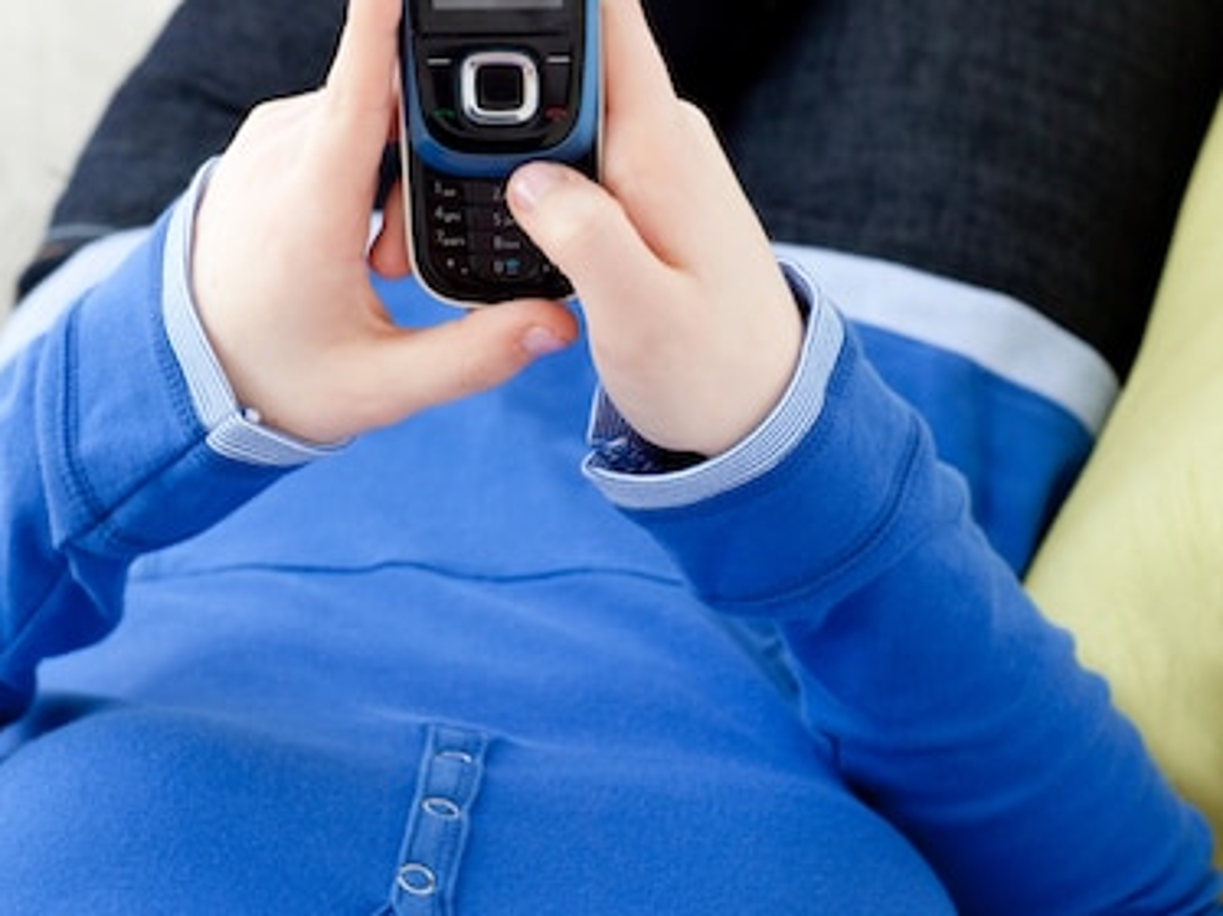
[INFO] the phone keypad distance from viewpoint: 813 mm.
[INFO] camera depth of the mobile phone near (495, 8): 795 mm.
